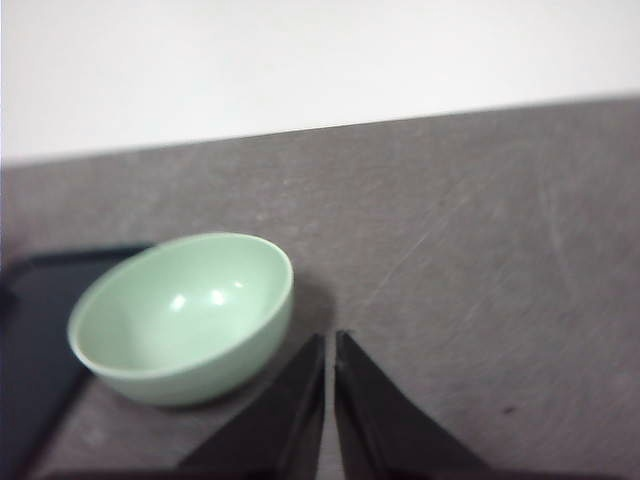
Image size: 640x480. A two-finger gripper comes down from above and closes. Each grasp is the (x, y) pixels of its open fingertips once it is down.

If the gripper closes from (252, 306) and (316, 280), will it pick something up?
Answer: Yes

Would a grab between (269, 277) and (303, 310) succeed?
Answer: No

